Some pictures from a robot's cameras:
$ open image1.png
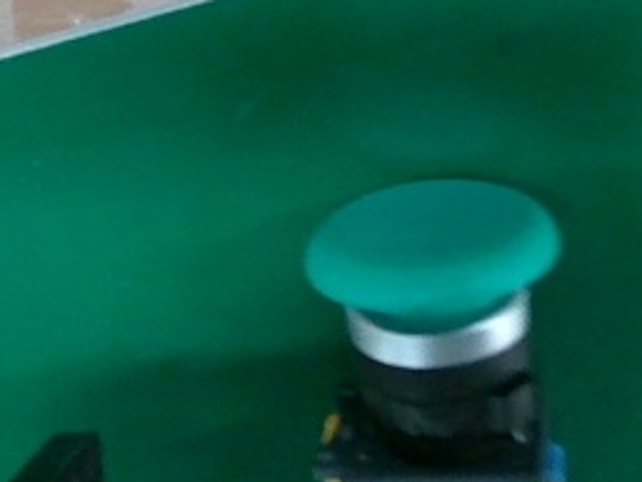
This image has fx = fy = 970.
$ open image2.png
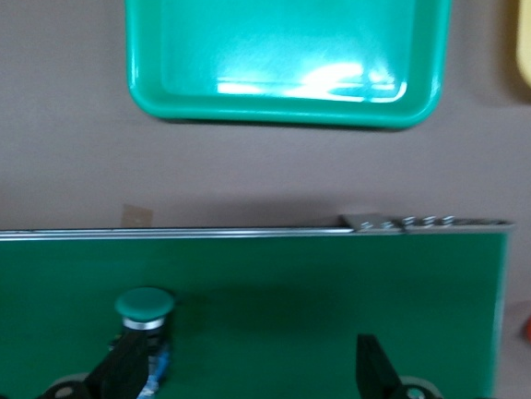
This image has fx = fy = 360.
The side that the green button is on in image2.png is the left.
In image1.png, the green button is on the right.
